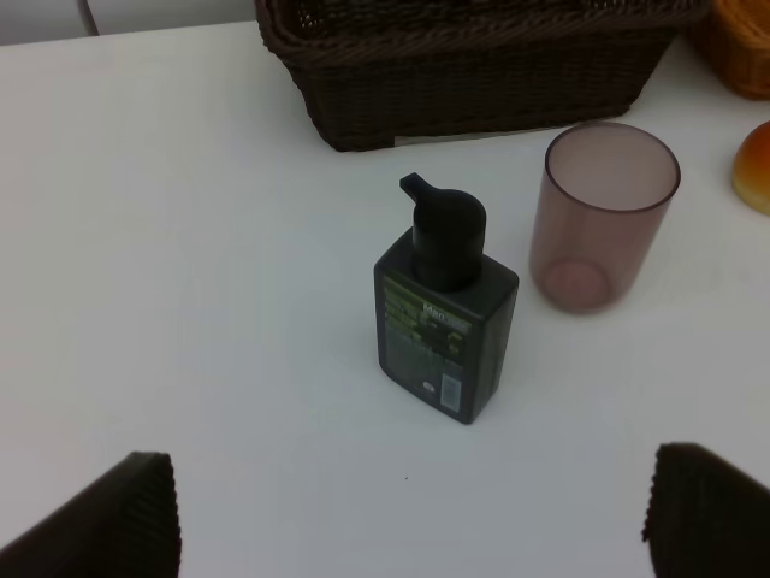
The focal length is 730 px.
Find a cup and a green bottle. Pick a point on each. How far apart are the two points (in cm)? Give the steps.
Cup: pixel (602, 217), depth ≈ 36.2 cm
Green bottle: pixel (443, 319), depth ≈ 33.2 cm
Difference across the image ≈ 9.5 cm
Depth difference = 36.2 − 33.2 = 3.0 cm
Straight-line distance = √(difference across the image² + depth difference²) = √(9.5² + 3.0²) = 10.0 cm
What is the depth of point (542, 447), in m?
0.39
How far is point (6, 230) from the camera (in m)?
0.50
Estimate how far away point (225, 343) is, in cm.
43.8
